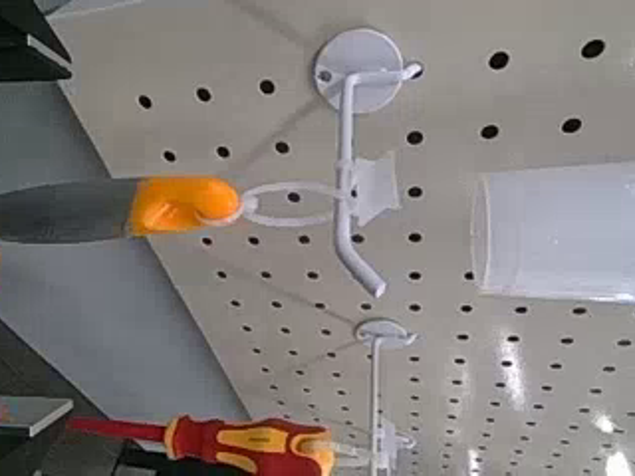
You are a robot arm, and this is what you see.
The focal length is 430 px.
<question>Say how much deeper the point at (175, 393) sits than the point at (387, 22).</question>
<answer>approximately 32.3 cm</answer>
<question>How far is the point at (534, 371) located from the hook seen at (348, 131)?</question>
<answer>approximately 23.8 cm</answer>
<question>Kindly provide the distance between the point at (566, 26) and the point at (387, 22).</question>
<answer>approximately 5.8 cm</answer>
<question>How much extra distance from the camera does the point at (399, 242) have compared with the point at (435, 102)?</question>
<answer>approximately 5.5 cm</answer>
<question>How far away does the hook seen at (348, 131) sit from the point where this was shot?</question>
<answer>approximately 13.7 cm</answer>
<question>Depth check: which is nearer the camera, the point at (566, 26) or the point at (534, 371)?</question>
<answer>the point at (566, 26)</answer>
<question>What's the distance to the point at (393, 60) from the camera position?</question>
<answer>approximately 16.0 cm</answer>
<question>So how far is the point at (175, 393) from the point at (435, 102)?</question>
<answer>approximately 43.6 cm</answer>
